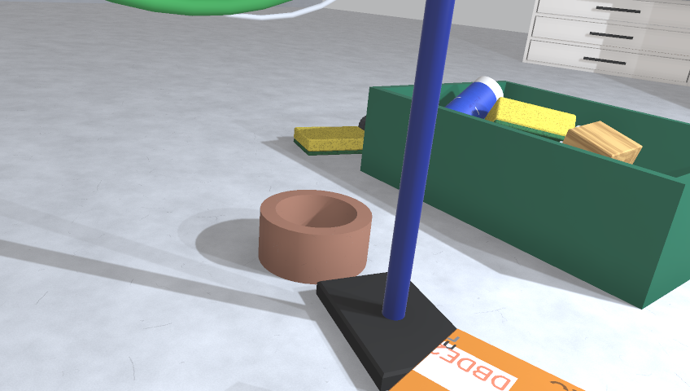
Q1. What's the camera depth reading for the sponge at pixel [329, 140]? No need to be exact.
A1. Roughly 81 cm

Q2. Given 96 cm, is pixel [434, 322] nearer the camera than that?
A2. Yes

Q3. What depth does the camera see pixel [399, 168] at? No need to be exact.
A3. Roughly 70 cm

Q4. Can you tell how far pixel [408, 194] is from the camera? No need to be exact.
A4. Roughly 36 cm

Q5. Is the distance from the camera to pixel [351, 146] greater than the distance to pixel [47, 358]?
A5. Yes

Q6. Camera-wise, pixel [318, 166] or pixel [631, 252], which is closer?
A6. Pixel [631, 252]

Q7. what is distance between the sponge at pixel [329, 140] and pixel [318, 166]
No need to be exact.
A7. Roughly 6 cm

